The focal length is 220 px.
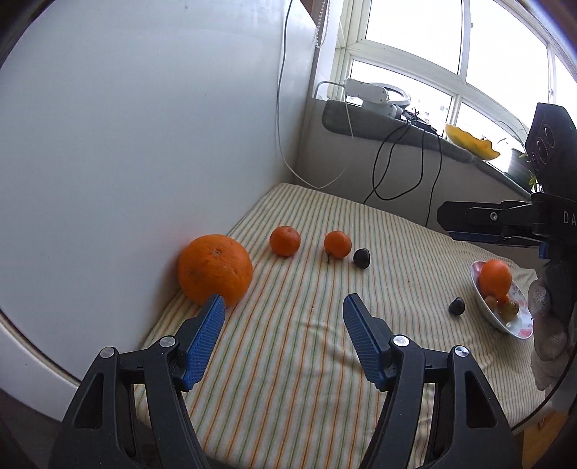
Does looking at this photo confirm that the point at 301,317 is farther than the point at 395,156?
No

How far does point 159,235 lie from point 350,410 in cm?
20.9

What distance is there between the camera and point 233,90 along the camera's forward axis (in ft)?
0.614

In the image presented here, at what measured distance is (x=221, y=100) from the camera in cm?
17.7

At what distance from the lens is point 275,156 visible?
0.397 meters

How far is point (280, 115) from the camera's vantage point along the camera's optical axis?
1.137ft

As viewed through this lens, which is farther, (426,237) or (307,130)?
(307,130)

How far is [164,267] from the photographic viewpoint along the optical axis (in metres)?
0.179

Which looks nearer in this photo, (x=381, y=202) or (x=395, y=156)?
(x=395, y=156)

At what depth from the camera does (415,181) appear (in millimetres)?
479

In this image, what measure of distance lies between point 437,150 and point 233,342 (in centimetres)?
58.7

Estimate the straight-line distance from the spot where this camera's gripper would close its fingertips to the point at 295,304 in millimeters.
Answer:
93

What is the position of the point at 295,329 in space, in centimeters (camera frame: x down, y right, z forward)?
(8.2, 1.1, 19.2)

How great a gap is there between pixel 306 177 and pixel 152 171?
48.6 cm

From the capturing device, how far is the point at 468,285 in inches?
10.73

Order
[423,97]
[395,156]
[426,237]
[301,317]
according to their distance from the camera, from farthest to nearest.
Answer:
[423,97], [395,156], [426,237], [301,317]

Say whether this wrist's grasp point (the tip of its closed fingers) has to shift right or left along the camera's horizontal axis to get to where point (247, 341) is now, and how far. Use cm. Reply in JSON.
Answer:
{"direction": "left", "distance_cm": 3.1}

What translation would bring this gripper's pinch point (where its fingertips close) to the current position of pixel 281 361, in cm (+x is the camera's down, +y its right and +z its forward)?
(6.5, -0.2, 3.3)

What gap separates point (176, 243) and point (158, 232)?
30mm

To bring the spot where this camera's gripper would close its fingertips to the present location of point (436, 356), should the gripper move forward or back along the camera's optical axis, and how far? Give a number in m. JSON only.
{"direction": "back", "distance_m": 0.067}

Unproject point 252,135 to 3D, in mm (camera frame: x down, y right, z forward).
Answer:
(-141, -43, 273)

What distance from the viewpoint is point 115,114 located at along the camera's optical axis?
0.082 m

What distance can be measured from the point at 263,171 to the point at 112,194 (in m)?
0.282

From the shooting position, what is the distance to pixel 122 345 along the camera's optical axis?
132 mm

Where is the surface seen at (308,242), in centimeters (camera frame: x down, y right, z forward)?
(0.3, 3.4, 30.7)

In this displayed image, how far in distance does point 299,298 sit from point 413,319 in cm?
13.6

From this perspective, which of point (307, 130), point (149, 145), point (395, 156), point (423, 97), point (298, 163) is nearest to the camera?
point (149, 145)
